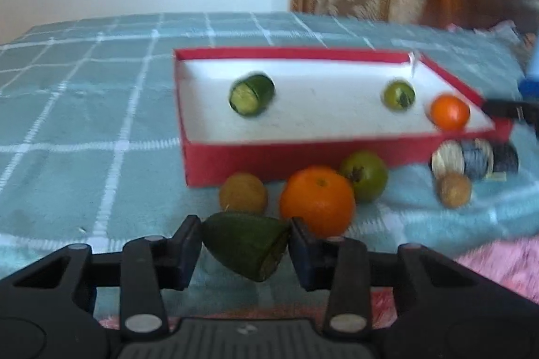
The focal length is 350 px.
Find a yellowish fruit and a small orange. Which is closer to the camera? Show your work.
Yellowish fruit: at (243, 194), depth ≈ 19.1 cm
Small orange: at (449, 112), depth ≈ 29.3 cm
Comparison: 19.1 < 29.3
Answer: yellowish fruit
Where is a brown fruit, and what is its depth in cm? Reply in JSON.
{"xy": [454, 190], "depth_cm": 20.6}
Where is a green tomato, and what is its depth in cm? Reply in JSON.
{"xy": [399, 95], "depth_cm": 31.9}
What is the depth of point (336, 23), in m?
0.656
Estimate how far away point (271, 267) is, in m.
0.136
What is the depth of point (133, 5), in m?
0.814
